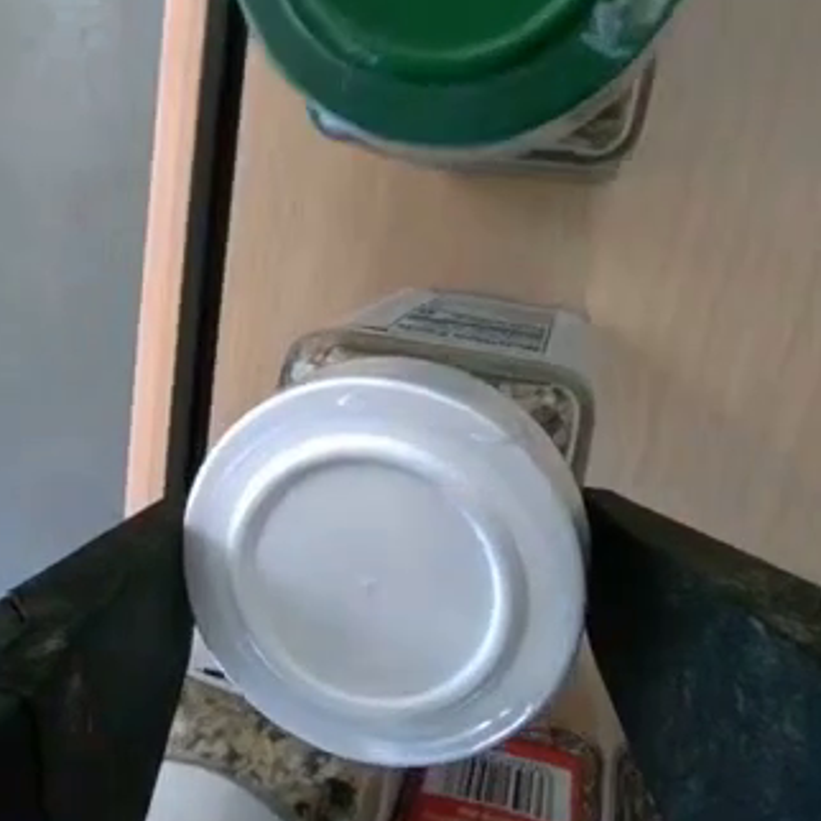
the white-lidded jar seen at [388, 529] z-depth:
8cm
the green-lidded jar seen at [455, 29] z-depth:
7cm
